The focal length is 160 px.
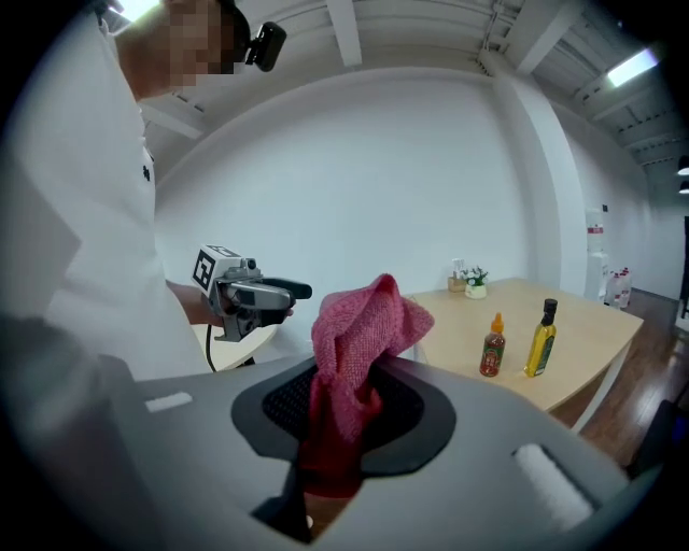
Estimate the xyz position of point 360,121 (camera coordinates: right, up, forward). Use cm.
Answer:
(10.0, 114.1, 95.8)

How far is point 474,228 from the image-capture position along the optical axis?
3.137 feet

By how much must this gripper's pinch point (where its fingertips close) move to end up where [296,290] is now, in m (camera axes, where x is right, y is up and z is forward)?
(-0.082, 0.022, 0.175)

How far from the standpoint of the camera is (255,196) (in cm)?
117.7

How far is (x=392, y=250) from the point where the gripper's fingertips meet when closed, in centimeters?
104.0

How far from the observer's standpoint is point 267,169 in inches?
44.39

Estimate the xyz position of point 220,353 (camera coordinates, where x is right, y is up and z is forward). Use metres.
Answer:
(-0.645, -0.413, 0.654)

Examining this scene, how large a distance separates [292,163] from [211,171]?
0.992m

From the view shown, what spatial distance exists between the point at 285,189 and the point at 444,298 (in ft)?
4.406

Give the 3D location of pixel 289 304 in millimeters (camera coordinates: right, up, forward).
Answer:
(-74, -41, 201)

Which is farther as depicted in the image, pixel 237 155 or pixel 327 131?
pixel 237 155

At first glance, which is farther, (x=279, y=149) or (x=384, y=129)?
(x=279, y=149)

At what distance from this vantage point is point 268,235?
47.47 inches

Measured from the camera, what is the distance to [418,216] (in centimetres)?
101.4

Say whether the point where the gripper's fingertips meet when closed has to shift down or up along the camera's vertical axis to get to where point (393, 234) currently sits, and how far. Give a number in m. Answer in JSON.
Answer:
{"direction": "up", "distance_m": 0.313}

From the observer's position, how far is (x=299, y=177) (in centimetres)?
109.8

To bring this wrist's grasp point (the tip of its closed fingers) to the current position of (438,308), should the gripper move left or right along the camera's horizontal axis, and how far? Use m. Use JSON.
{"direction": "right", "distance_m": 0.496}

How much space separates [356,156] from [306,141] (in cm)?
43.5

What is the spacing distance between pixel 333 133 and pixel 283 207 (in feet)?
2.233

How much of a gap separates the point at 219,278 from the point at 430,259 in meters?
1.137

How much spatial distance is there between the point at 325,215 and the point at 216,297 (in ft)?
3.334

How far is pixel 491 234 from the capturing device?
0.936m

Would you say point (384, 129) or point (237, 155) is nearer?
point (384, 129)

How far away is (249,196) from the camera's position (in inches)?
46.72

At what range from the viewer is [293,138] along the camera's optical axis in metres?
1.055
